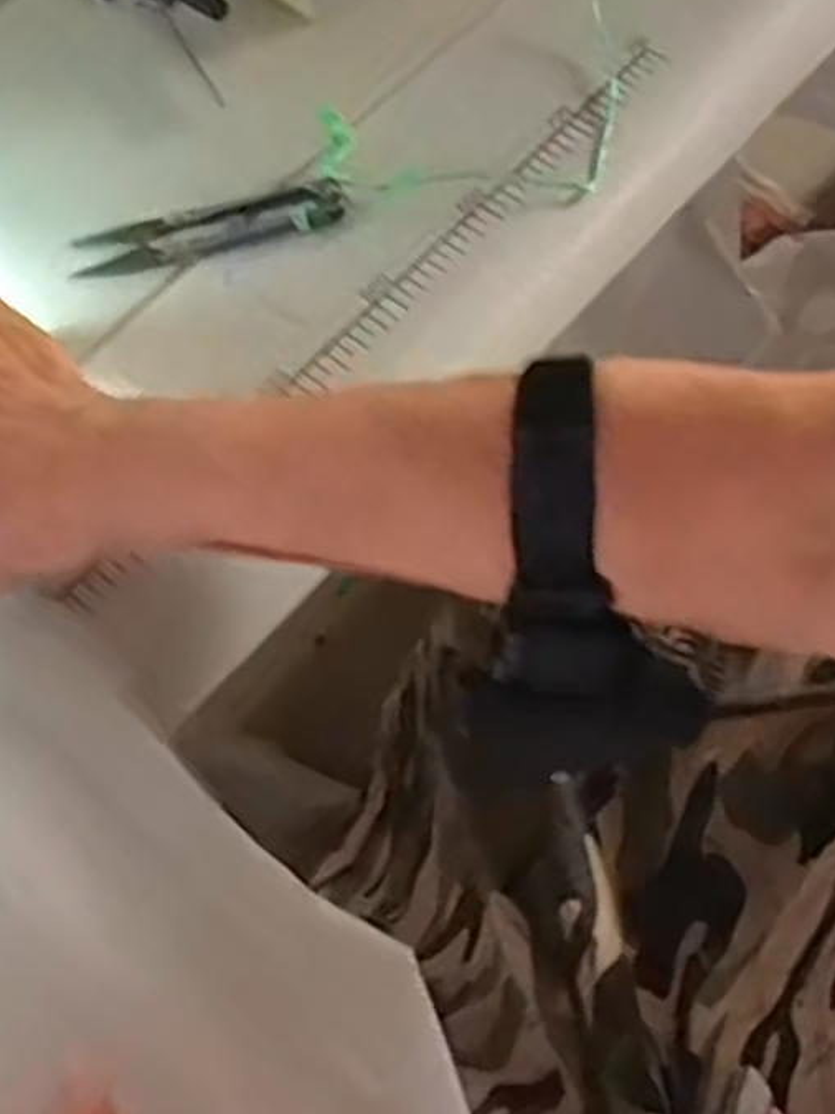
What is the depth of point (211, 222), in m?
0.43
